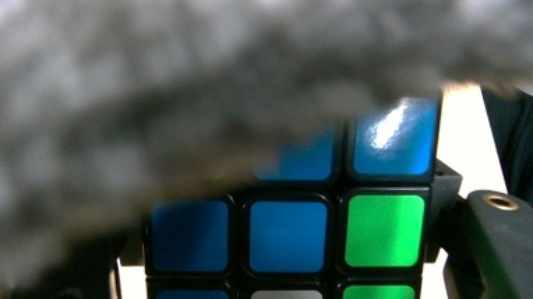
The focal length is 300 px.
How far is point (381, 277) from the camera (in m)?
0.07
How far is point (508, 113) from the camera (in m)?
0.26
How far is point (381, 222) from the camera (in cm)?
6.7
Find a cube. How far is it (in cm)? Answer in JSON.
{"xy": [288, 229], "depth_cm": 6.8}
